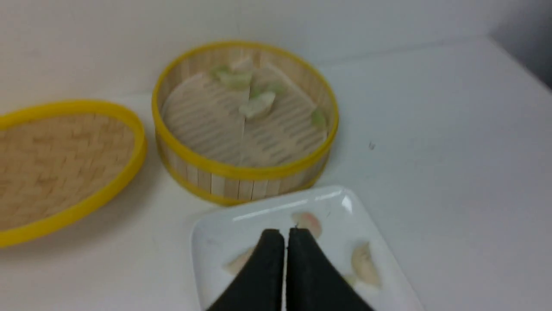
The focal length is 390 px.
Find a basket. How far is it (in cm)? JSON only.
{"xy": [230, 185], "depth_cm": 47.6}
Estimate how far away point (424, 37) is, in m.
0.807
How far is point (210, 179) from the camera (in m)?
0.477
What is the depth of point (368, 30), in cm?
72.6
